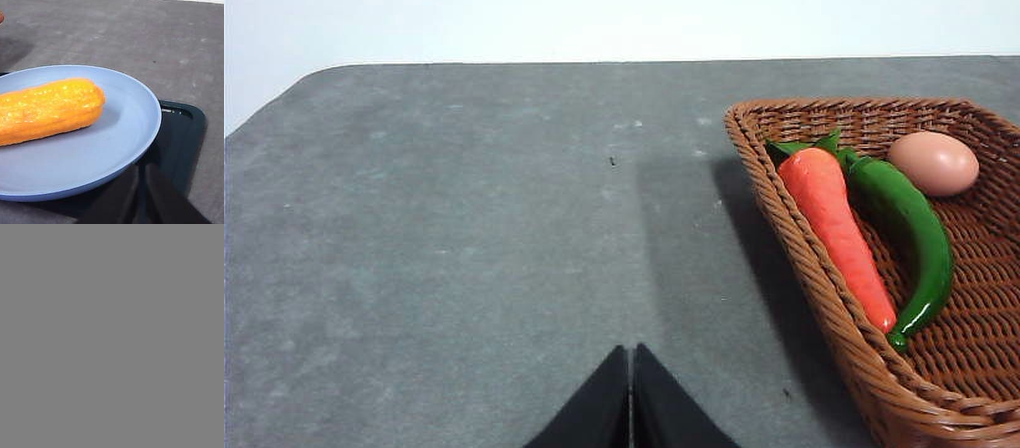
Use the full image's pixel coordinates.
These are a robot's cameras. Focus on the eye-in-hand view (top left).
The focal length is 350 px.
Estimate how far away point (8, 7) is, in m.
0.66
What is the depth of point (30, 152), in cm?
30.7
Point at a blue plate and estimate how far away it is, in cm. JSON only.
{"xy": [119, 138], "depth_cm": 32.3}
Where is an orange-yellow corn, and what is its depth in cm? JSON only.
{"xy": [25, 111], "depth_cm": 30.0}
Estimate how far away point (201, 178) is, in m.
0.29
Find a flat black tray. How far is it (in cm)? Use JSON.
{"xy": [184, 130], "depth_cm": 34.3}
